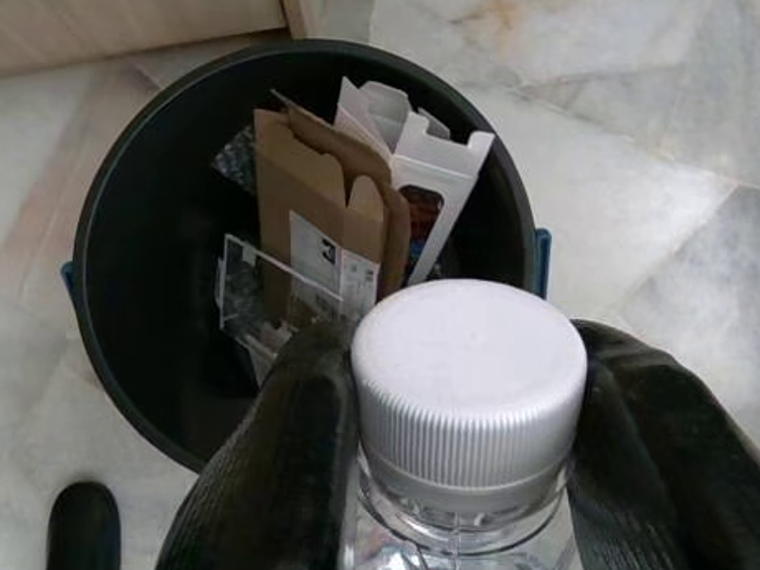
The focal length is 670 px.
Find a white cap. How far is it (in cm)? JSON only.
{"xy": [471, 367], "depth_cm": 7.9}
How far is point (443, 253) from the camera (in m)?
0.504
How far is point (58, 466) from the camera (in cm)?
67.9
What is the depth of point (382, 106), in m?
0.427
